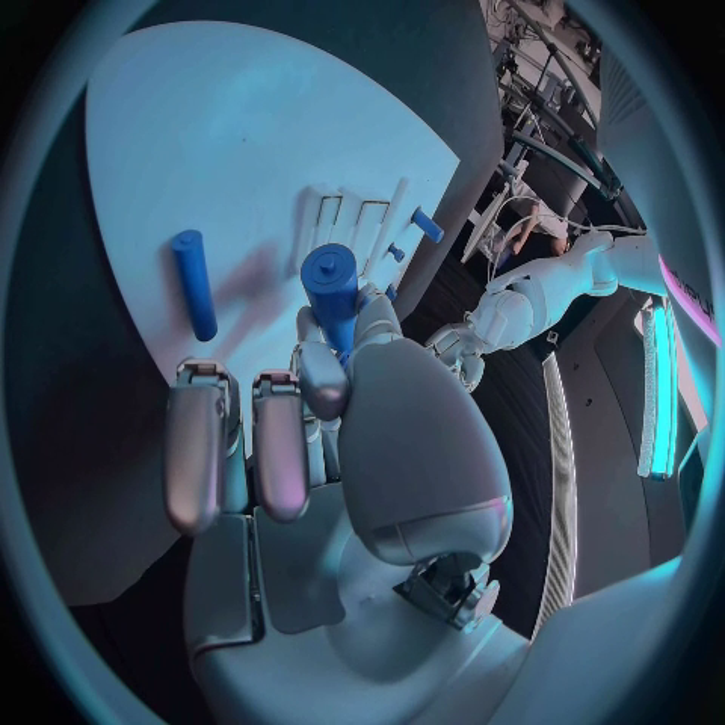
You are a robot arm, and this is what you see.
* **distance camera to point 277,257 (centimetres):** 12.3
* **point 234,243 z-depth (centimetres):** 9.2
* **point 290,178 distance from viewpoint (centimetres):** 9.2
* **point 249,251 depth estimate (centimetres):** 10.3
